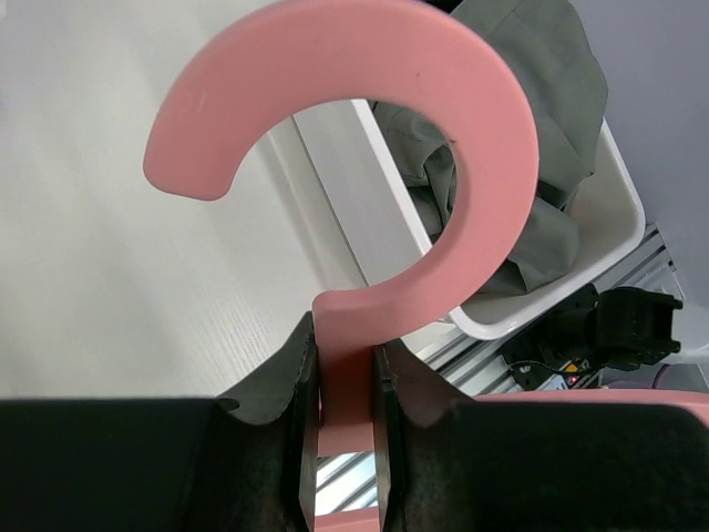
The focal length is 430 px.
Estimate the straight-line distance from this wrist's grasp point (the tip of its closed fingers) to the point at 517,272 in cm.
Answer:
28.6

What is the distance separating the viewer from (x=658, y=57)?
2.056 feet

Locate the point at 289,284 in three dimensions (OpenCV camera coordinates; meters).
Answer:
(-0.069, 0.015, 0.450)

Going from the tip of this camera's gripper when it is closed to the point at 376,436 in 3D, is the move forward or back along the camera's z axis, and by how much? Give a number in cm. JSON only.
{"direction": "back", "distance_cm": 3.0}

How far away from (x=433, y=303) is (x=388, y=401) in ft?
0.101

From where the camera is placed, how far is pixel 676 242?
71.4cm

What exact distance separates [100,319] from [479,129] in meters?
0.388

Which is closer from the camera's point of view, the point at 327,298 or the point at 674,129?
the point at 327,298

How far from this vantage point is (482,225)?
9.5 cm

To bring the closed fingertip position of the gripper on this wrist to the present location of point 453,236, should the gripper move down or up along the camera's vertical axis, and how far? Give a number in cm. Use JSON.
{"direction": "up", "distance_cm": 2.7}

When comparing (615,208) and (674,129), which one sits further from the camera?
(674,129)

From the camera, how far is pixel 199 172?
0.272 ft

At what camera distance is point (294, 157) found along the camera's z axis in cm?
47.7

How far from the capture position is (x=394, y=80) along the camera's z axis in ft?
0.255

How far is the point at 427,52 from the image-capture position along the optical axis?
0.075m

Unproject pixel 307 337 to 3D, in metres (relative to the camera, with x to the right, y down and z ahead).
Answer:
(-0.013, 0.018, 0.117)

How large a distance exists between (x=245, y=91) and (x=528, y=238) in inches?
14.43

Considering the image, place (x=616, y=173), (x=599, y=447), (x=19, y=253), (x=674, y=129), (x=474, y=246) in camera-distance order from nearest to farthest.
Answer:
(x=599, y=447) < (x=474, y=246) < (x=19, y=253) < (x=616, y=173) < (x=674, y=129)

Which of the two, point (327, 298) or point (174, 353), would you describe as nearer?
point (327, 298)

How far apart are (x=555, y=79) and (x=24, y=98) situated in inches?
18.50

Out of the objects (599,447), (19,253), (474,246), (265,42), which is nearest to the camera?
(599,447)

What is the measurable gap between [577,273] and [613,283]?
1.087 ft

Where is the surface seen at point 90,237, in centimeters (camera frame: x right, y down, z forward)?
(-23.7, -2.9, 38.2)

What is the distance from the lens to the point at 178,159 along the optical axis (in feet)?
0.264

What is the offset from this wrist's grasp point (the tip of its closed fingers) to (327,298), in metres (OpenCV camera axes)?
(-0.005, -0.012, -0.041)

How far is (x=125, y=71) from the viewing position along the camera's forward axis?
1.376 feet

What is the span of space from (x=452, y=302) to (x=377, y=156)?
9.37 inches
